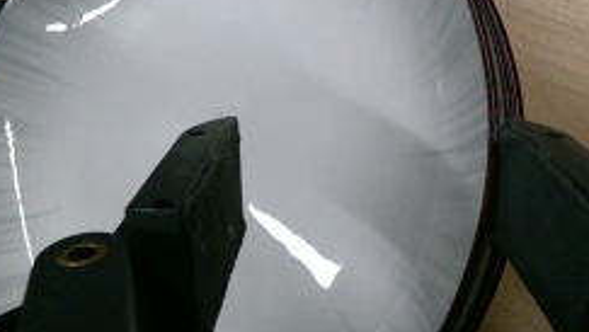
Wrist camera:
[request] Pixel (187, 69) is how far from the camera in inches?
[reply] ~7.6 in
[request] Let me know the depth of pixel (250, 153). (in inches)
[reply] ~7.1 in
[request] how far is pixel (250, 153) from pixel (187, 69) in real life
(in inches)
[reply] ~1.6 in
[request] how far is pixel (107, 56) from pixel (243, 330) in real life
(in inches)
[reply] ~4.4 in
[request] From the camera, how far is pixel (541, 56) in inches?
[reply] ~5.7 in
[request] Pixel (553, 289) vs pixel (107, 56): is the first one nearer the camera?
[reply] yes
